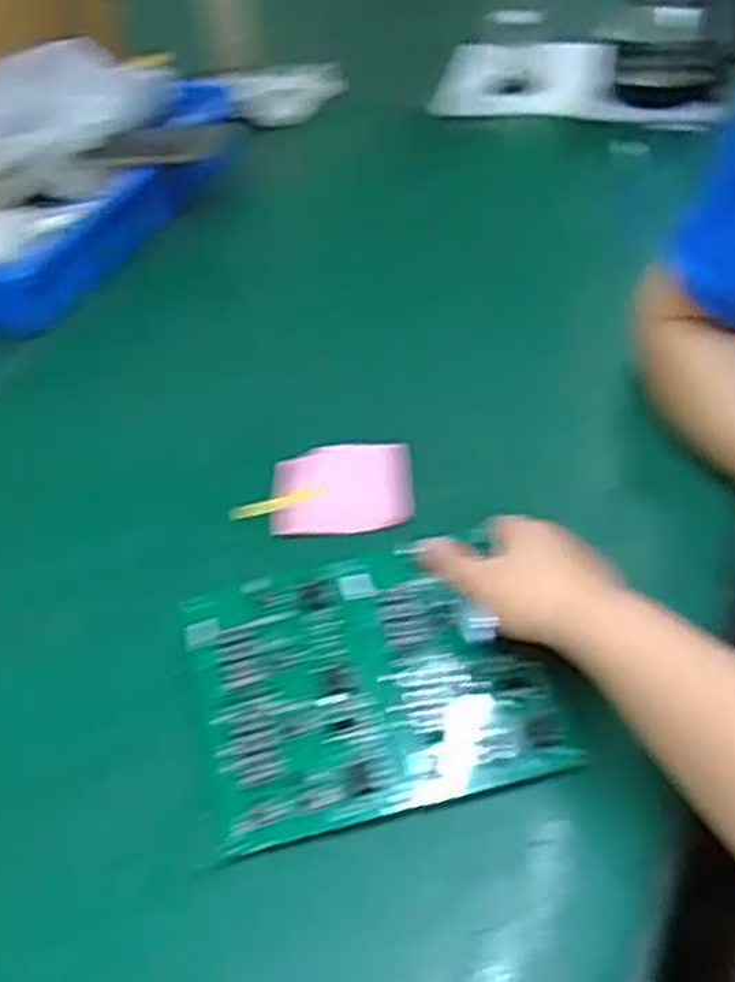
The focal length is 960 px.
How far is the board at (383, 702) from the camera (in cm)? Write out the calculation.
Opposite edges: (210, 756), (545, 668)
Physical span ~ 20.5 cm
Span in the image = sqrt((545 - 210)**2 + (756 - 668)**2) = 346 px
Depth = focal length * physical span / span in the image = 960 * 20.5 / 346 = 56.9 cm
